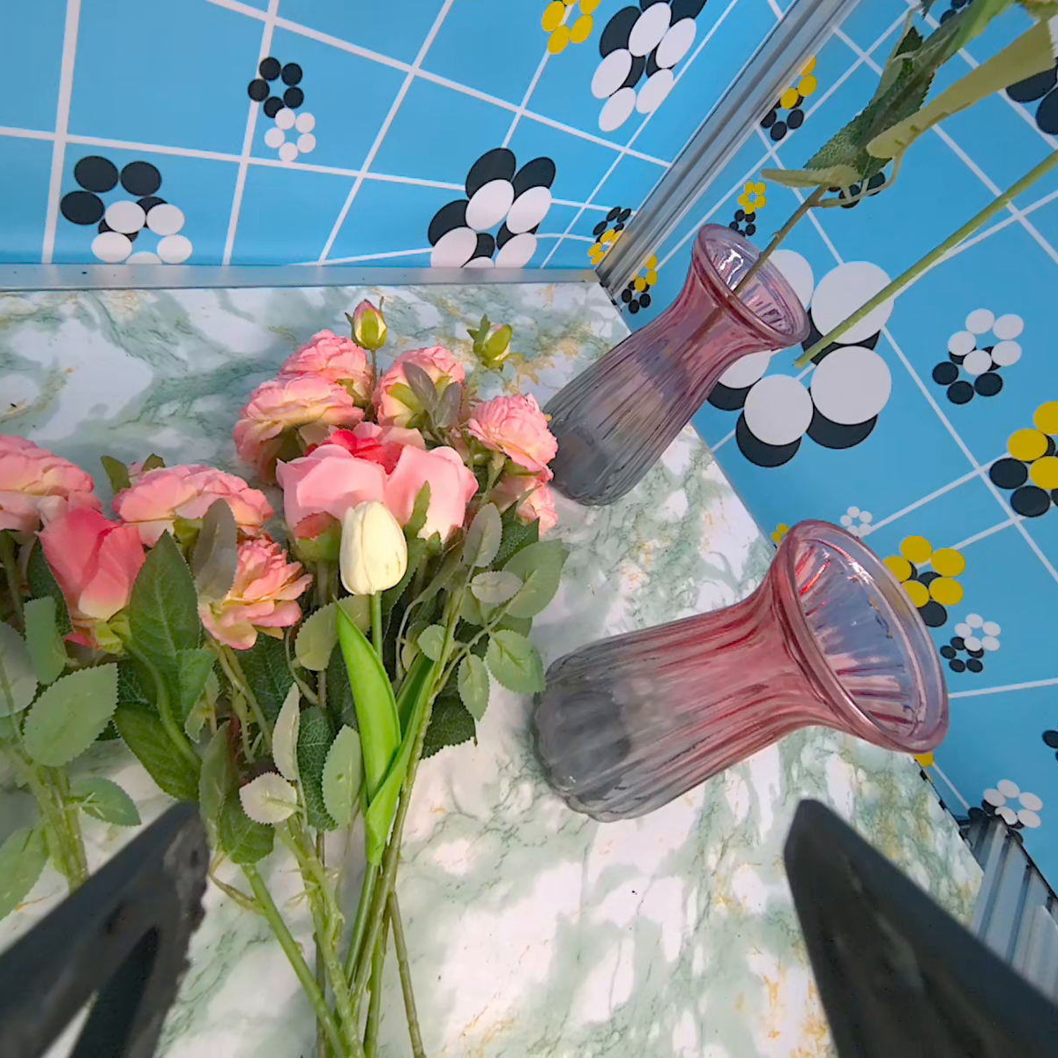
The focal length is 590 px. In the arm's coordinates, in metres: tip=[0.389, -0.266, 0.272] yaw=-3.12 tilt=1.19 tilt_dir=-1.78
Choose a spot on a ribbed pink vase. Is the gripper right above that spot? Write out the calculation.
Ribbed pink vase: pixel (659, 703)
Going straight down, the gripper lands at: (213, 930)
Gap right in the picture ≈ 0.179 m
Gap up in the picture ≈ 0.092 m
Picture right, in the arm's axes = (cos(yaw), sin(yaw)) = (cos(-3.12), sin(-3.12)) = (-1.000, -0.022)
Picture up, in the arm's axes = (-sin(yaw), cos(yaw)) = (0.022, -1.000)
Move = gap right × picture right + gap up × picture up = 0.179 × (-1.000, -0.022) + 0.092 × (0.022, -1.000) = (-0.177, -0.096) m
Target = tip + move = (0.389, -0.266) + (-0.177, -0.096) = (0.212, -0.362) m
Length of the move = √((-0.177)² + (-0.096)²) = 0.201 m
Lined up (within 0.02 m)? 0.201 ≥ 0.02, so no
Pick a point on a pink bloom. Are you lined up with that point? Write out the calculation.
Pink bloom: pixel (259, 607)
Going straight down, the gripper lands at: (213, 930)
Gap right in the picture ≈ -0.020 m (measured in the arm's xy plane; from this camera angle, the point appears right of the landing spot)
Gap up in the picture ≈ 0.124 m
Picture right, in the arm's axes = (cos(yaw), sin(yaw)) = (cos(-3.12), sin(-3.12)) = (-1.000, -0.022)
Picture up, in the arm's axes = (-sin(yaw), cos(yaw)) = (0.022, -1.000)
Move = gap right × picture right + gap up × picture up = -0.020 × (-1.000, -0.022) + 0.124 × (0.022, -1.000) = (0.023, -0.124) m
Target = tip + move = (0.389, -0.266) + (0.023, -0.124) = (0.412, -0.390) m
Length of the move = √(0.023² + (-0.124)²) = 0.126 m
Lined up (within 0.02 m)? 0.126 ≥ 0.02, so no
